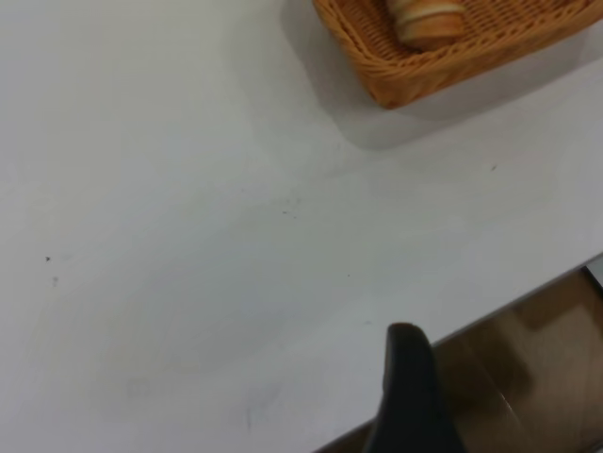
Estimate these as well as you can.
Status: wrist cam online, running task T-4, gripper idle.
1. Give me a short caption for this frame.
Wicker basket on a white tabletop
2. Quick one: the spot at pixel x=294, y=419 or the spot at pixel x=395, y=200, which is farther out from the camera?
The spot at pixel x=395, y=200.
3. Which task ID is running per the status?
T-4
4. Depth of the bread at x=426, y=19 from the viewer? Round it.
0.50 m.
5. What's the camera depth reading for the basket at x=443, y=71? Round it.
0.44 m.
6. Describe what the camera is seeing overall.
A mostly empty white tabletop with some small dark marks and scuffs fills most of the view. A brown woven basket holding a tan, bread-like item is cut off at the top edge. A dark rounded gripper part pokes in at the bottom, with a brown floor visible past the table edge.
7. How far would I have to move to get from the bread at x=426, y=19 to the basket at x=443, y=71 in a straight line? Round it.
0.08 m.
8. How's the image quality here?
It's a bit soft and grainy, with even lighting and soft shadows around the basket.
